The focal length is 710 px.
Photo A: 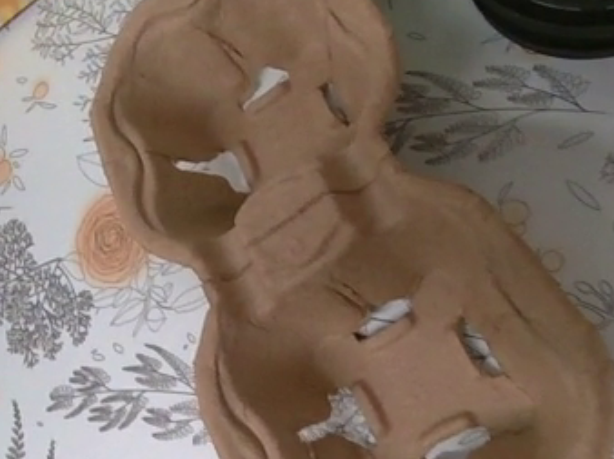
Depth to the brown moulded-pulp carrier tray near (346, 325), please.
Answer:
23.5 cm
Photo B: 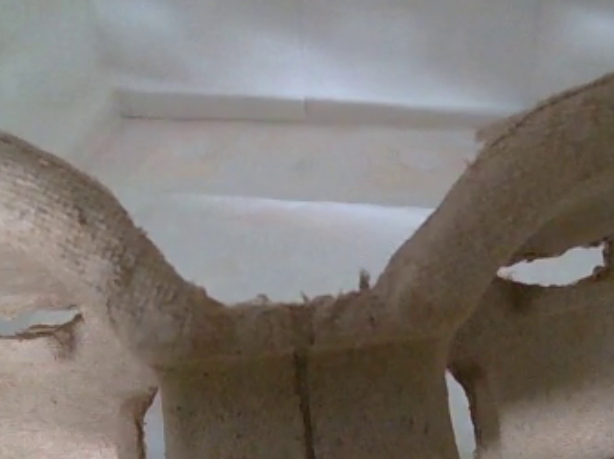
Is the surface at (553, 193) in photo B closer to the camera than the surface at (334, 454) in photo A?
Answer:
yes
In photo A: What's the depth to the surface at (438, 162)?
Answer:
24.7 cm
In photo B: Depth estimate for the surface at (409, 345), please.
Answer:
7.1 cm
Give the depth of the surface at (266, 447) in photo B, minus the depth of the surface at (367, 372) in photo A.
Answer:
-16.6 cm
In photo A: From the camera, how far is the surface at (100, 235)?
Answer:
30.1 cm
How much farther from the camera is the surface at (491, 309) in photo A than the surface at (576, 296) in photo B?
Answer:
9.6 cm
